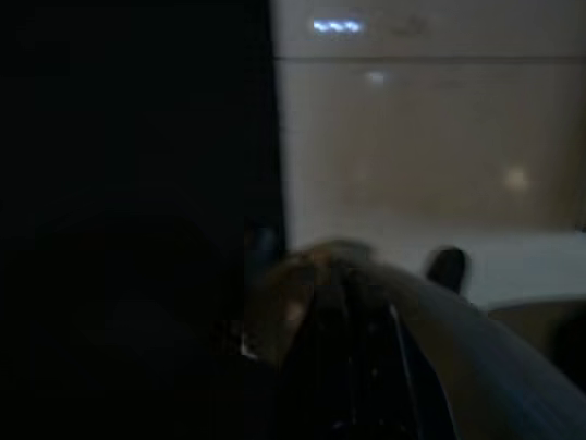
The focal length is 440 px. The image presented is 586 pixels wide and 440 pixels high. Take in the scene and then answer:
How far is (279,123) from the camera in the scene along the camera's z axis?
58.1 cm

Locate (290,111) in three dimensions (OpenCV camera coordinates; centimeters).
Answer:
(-0.2, -14.3, 58.2)

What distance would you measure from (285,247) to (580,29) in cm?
64.1

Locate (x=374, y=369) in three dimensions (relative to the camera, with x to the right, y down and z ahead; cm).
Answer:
(1.4, 2.6, 7.3)

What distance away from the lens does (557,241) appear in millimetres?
738

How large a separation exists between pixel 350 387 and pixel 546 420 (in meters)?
0.066

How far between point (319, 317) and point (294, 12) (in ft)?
1.849

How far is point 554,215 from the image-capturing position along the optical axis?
74.1cm

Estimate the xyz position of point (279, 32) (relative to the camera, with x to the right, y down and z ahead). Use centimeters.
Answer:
(-1.6, -24.1, 56.8)

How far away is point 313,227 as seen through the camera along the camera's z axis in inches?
23.90

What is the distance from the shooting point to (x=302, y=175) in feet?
1.956

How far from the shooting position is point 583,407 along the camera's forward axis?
11.0 cm

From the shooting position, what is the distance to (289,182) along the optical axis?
594 millimetres

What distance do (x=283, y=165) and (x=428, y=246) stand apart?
0.256 m

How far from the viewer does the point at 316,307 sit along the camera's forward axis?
0.285ft

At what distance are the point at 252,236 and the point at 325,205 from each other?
0.359 feet

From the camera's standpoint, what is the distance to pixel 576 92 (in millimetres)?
749
